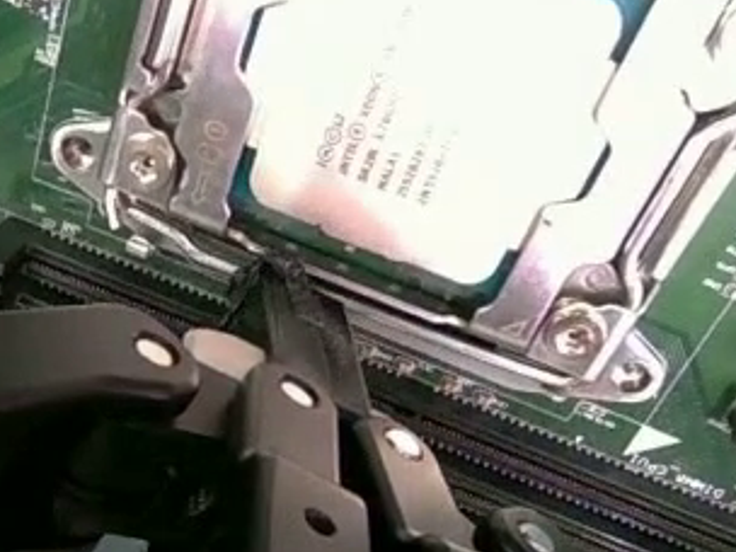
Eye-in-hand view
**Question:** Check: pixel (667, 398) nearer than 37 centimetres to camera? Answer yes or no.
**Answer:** yes

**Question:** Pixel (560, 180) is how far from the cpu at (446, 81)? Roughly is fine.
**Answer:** 2 centimetres

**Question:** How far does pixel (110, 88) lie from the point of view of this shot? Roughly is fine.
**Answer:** 15 centimetres

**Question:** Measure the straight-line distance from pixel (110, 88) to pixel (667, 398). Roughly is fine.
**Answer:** 10 centimetres

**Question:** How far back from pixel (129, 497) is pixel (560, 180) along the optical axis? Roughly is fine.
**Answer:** 3 centimetres

